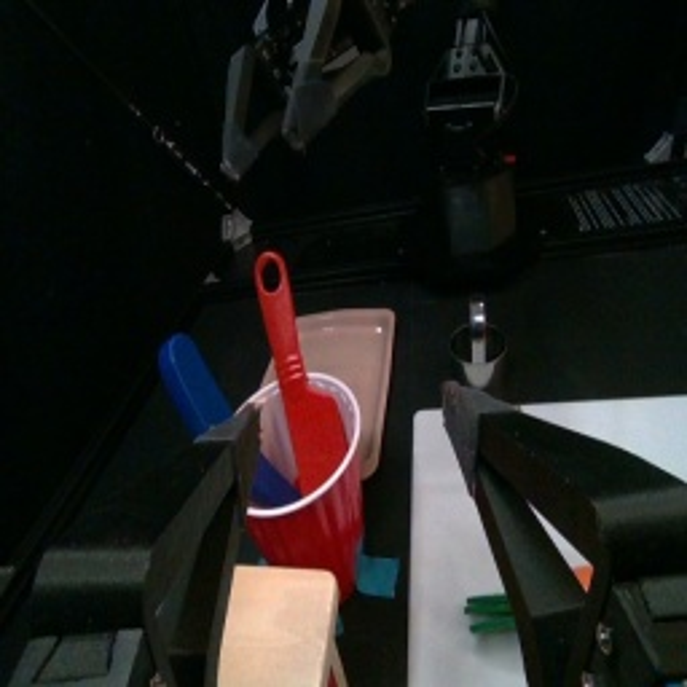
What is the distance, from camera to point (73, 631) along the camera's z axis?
0.225 ft

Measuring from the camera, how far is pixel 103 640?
0.225 ft

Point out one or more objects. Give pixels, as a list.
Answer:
- cup (312, 538)
- long red handle (280, 336)

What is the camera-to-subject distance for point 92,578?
0.069 metres

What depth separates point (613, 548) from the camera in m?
0.071
